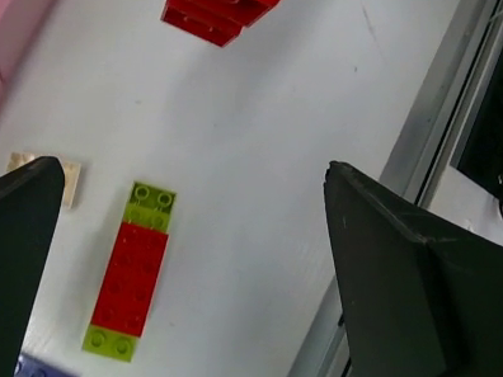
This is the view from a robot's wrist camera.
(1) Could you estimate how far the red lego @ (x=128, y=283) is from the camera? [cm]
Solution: 30.1 cm
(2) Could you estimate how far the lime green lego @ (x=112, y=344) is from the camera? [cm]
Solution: 30.2 cm
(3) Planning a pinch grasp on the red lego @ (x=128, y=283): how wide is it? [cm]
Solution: 3.1 cm
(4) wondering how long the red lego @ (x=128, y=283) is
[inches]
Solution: 2.4 in
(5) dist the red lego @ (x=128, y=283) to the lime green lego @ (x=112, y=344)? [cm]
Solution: 3.9 cm
